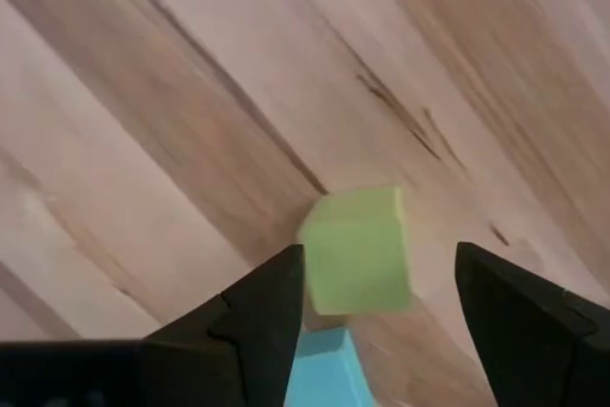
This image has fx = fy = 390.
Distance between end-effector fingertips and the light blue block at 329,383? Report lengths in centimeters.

Distance is 6.9 cm.

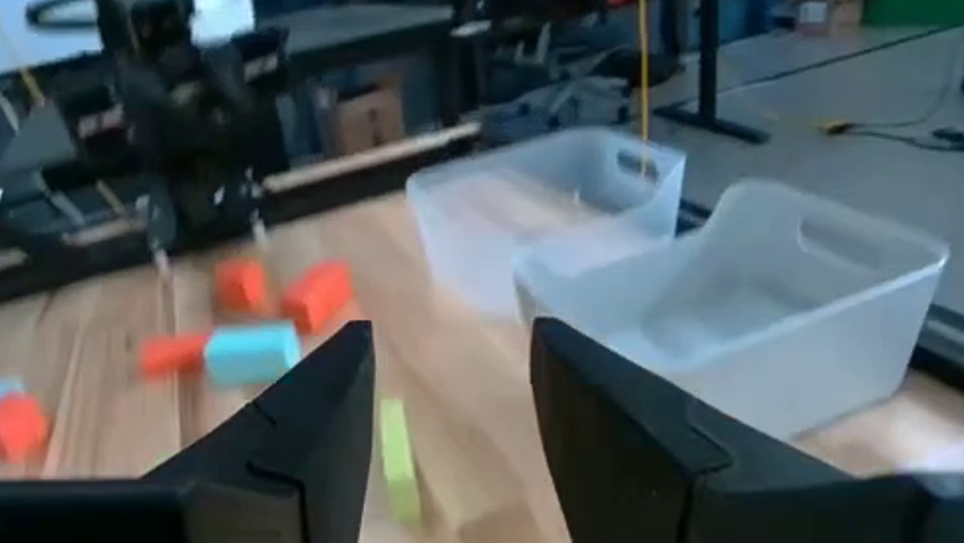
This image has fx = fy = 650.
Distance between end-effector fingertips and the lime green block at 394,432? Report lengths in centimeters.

Distance is 25.8 cm.

